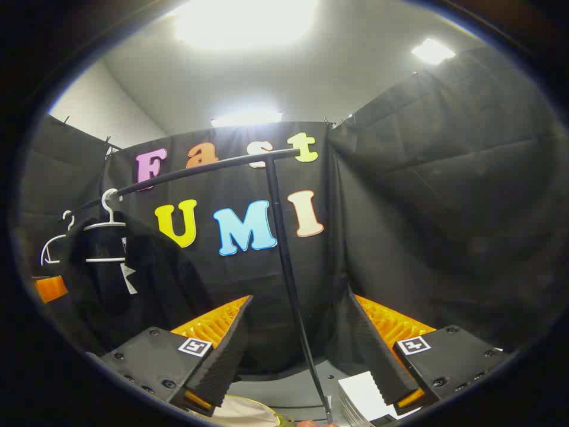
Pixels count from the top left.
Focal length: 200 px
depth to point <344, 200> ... 110.7cm
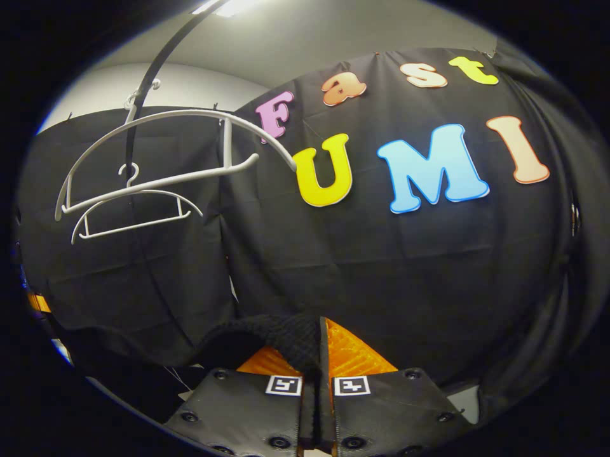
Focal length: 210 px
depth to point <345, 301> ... 80.2cm
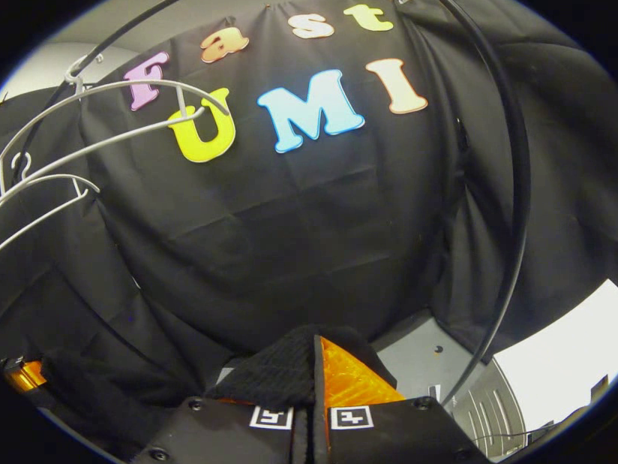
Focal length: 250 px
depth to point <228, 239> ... 100.5cm
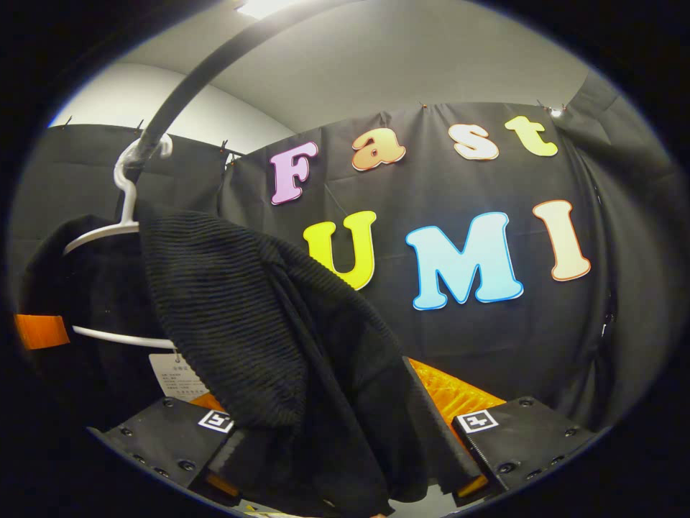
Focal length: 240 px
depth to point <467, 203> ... 66.9cm
